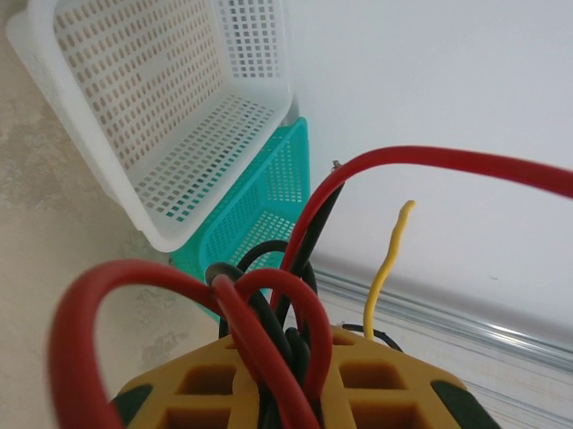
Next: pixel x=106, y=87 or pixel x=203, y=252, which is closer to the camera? pixel x=106, y=87
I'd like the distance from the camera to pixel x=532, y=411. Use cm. 71.6
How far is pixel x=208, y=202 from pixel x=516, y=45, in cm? 46.1
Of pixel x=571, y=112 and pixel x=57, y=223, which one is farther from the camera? pixel x=571, y=112
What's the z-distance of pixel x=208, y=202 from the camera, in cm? 42.9
